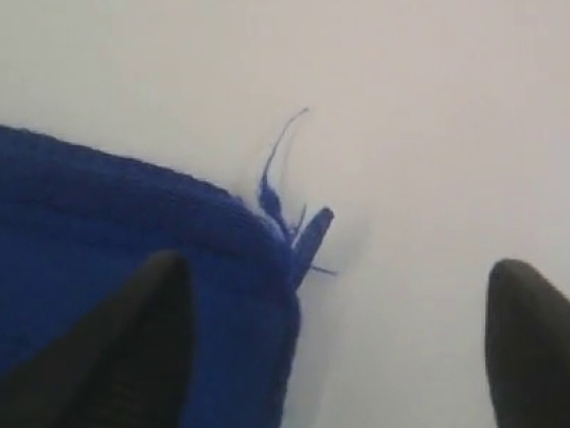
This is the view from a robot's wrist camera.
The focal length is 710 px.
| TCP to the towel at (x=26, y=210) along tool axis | 5.4 centimetres |
